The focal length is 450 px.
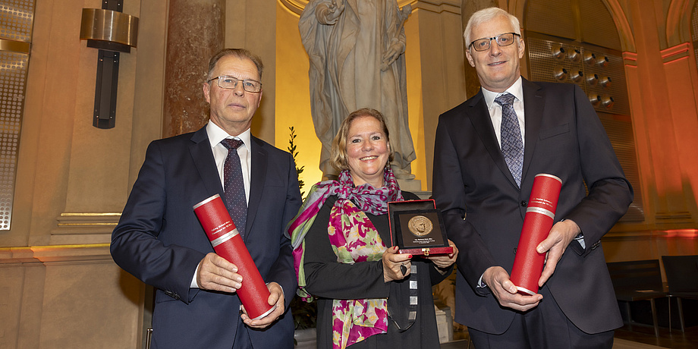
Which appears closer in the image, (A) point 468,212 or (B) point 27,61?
(A) point 468,212

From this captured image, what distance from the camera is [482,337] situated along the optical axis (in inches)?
63.6

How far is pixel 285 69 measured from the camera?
22.4ft

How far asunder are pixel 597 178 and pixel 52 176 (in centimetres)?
453

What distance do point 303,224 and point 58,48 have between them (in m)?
4.01

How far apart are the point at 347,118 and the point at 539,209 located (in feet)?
3.27

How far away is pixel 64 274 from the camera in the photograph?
399 cm

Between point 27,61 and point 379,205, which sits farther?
point 27,61

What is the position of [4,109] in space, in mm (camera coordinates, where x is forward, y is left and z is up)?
(4211, 3201, 602)

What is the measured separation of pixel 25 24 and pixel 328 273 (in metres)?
4.44

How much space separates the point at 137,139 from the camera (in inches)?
181

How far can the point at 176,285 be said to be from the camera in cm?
154

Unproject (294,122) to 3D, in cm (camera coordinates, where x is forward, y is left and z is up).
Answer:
(678, 81, 78)

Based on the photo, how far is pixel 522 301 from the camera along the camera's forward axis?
1.35 meters

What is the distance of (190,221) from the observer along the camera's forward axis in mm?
1743

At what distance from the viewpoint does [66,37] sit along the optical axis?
4.50 meters

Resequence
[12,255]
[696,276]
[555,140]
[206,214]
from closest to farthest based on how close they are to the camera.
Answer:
[206,214]
[555,140]
[12,255]
[696,276]

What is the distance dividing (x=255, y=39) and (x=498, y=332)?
15.0 ft

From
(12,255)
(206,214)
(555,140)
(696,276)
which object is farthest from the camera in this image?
(696,276)

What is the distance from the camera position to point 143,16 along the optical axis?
4.82 meters

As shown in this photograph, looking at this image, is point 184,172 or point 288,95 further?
point 288,95

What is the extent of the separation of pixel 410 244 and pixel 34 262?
3.89 meters

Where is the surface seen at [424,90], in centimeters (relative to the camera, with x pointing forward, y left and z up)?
(692, -115, 128)
